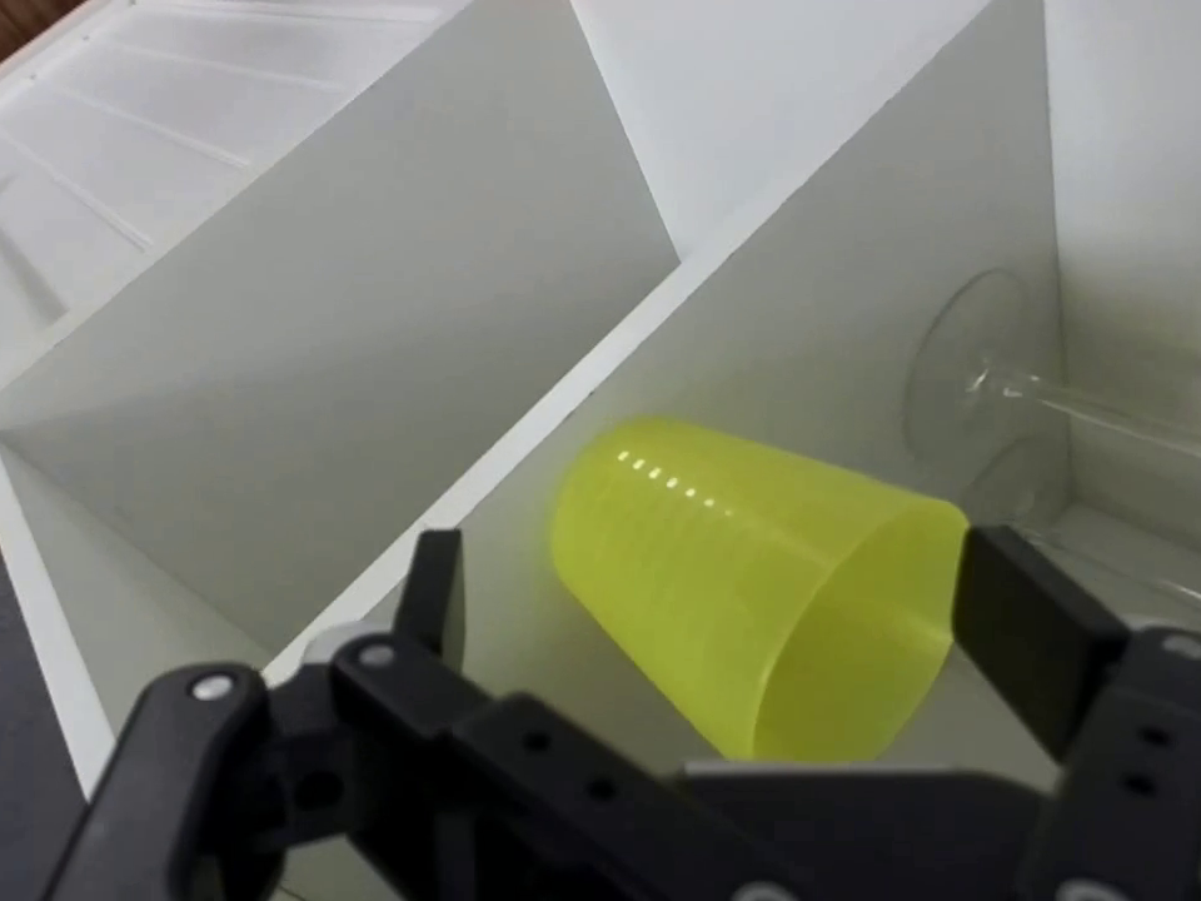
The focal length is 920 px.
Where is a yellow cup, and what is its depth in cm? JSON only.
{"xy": [760, 567], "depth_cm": 19.5}
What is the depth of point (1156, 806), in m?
0.081
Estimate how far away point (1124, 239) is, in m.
0.337
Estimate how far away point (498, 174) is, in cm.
50.9
